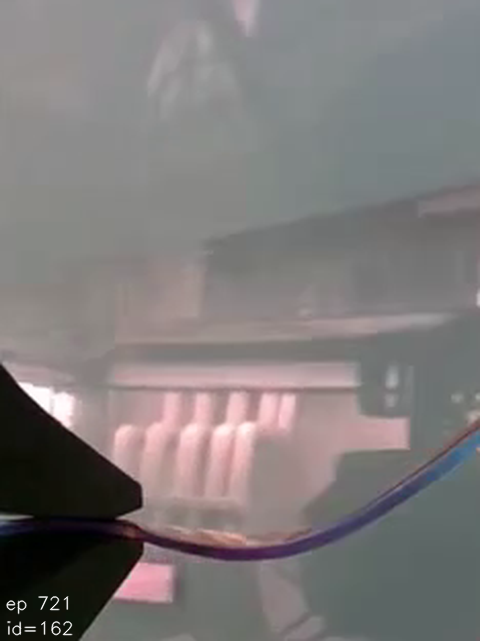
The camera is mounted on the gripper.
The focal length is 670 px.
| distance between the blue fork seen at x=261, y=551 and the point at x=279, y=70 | 5 inches. |
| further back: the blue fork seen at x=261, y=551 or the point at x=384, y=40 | The point at x=384, y=40. |
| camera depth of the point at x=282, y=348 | 6 inches. |
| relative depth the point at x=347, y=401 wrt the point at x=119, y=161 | -2 inches. |
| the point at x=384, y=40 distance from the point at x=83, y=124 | 3 inches. |
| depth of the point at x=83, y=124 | 8 inches. |
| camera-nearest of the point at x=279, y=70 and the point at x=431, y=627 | The point at x=431, y=627. |
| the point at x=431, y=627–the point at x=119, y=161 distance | 6 inches. |
